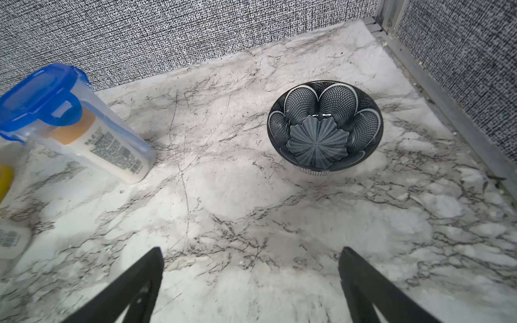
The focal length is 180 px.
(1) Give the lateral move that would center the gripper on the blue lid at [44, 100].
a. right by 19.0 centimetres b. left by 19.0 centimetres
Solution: b
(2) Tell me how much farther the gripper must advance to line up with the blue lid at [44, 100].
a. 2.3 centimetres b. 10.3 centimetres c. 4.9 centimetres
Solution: b
